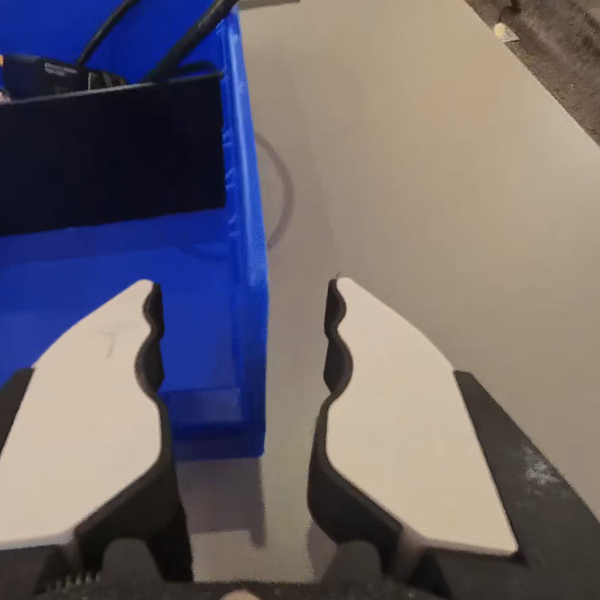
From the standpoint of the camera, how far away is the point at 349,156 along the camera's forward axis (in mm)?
283

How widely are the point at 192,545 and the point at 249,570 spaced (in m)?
0.022

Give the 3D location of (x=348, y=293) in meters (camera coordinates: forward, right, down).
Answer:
(0.119, 0.012, -0.001)

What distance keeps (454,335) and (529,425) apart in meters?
0.046

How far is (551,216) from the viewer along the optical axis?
0.251m

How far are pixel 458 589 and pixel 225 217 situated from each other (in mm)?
215

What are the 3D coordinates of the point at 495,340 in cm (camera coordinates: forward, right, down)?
(20.5, 8.3, 1.9)

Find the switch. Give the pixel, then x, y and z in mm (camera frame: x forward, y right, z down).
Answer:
[48, 75], at (225, -137, -121)

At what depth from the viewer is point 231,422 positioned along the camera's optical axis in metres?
0.132

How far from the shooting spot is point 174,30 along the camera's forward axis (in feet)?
0.954

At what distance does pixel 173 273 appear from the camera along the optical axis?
0.732ft

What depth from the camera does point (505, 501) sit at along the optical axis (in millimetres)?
70

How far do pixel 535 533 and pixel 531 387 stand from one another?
140 mm

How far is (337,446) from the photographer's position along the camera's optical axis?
75 mm

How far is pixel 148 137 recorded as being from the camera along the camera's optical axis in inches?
8.06
